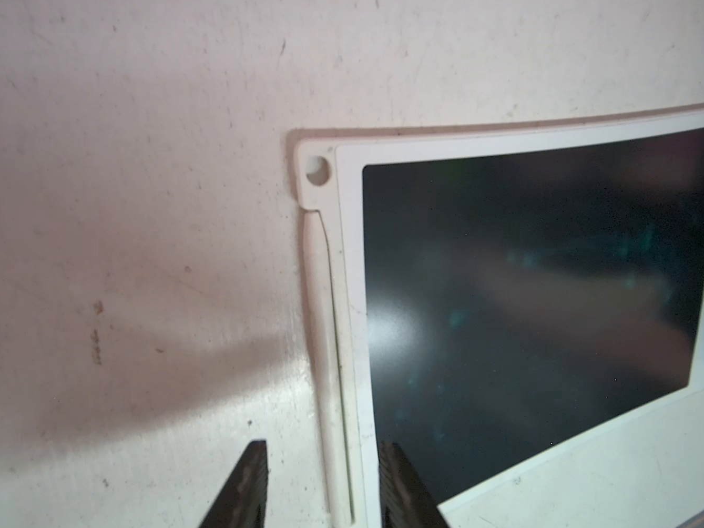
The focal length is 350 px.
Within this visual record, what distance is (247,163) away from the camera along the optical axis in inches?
4.04

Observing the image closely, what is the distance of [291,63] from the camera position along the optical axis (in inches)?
4.03

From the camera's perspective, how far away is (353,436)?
0.137 metres

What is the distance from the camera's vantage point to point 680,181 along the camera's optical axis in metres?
0.187

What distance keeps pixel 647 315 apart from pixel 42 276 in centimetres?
26.1

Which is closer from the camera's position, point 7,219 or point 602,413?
point 7,219

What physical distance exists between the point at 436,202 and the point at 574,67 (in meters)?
0.078

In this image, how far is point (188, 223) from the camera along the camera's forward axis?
9.9 centimetres

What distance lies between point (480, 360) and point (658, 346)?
0.408ft

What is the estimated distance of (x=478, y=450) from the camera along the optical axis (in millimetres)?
167

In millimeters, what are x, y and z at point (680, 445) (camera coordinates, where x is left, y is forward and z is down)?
(-209, 249, 109)

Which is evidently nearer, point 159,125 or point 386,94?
point 159,125

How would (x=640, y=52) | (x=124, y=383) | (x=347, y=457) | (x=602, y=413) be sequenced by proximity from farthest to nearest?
(x=602, y=413) > (x=640, y=52) > (x=347, y=457) > (x=124, y=383)

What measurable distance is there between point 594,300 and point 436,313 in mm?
90

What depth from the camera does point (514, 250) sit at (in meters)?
0.151

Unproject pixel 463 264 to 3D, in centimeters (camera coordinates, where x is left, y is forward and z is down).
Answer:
(-4.2, 14.1, 0.0)

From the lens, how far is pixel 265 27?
0.097 m

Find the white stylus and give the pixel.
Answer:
(322,335)
